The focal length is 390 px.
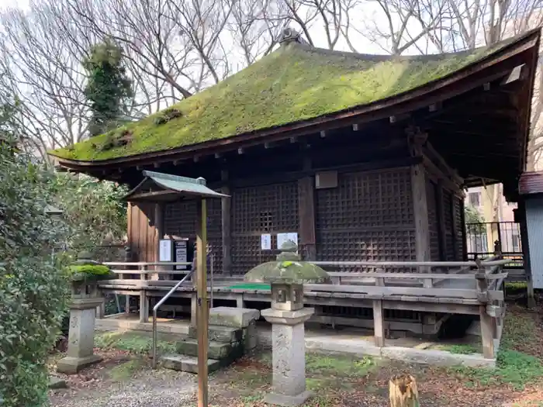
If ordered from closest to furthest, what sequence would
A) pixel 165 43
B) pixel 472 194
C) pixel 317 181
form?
pixel 317 181
pixel 165 43
pixel 472 194

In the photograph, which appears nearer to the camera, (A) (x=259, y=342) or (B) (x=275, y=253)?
(A) (x=259, y=342)

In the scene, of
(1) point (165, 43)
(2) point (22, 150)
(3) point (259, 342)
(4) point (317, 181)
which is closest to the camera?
(2) point (22, 150)

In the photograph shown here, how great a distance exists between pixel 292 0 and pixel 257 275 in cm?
1863

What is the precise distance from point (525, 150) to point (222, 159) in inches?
303

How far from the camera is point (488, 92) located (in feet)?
19.8

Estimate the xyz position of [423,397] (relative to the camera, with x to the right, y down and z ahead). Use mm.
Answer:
(1885, 2398, 4855)

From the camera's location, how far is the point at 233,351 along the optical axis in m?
6.43

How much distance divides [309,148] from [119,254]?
24.4 feet

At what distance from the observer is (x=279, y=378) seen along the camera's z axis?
4.81 m

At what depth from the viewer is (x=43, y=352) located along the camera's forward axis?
3303 millimetres

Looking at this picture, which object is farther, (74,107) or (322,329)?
(74,107)

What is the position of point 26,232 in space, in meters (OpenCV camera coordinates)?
(-1.98, 0.24, 3.18)

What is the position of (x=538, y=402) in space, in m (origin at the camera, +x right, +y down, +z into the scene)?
(3.01, 2.24, 4.42)

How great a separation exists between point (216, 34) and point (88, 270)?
58.9ft

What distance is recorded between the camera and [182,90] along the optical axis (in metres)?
22.0

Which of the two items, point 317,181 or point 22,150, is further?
point 317,181

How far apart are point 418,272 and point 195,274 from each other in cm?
436

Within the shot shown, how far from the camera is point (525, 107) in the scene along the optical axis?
22.1 ft

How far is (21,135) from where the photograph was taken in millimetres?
3357

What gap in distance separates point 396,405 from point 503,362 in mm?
3898

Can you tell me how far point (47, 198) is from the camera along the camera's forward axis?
3484mm

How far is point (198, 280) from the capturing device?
14.9 feet
